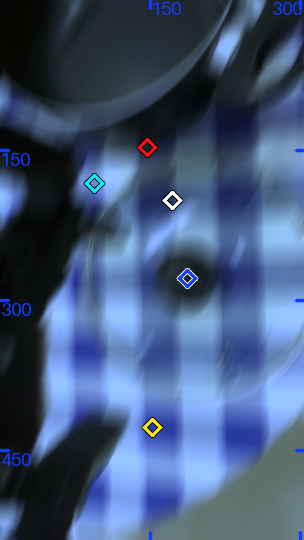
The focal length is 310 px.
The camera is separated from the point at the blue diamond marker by 27 centimetres.
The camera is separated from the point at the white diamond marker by 33 centimetres.
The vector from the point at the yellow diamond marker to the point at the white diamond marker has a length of 25 centimetres.
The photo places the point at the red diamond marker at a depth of 34 centimetres.
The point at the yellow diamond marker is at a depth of 34 centimetres.
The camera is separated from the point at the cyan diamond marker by 36 centimetres.
